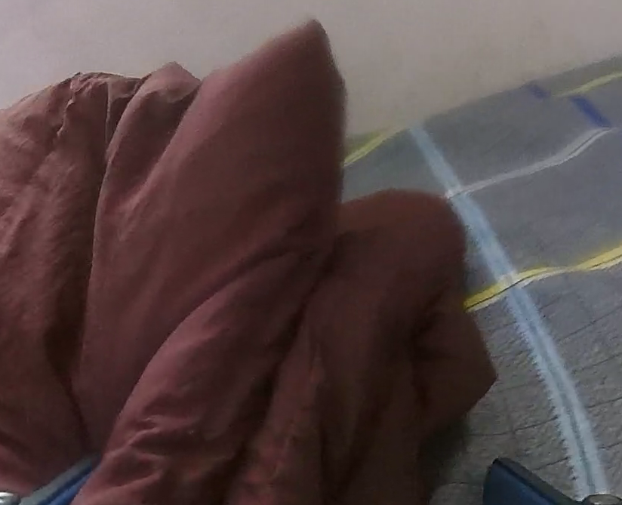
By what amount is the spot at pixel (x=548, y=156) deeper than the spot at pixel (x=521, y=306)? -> About 0.11 meters
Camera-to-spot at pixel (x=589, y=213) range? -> About 0.24 meters
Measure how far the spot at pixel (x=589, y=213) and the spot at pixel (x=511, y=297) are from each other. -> About 0.07 meters
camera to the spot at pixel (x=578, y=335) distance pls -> About 0.18 meters
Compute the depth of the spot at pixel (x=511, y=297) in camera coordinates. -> About 0.21 meters
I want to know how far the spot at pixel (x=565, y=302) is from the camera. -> About 0.19 meters
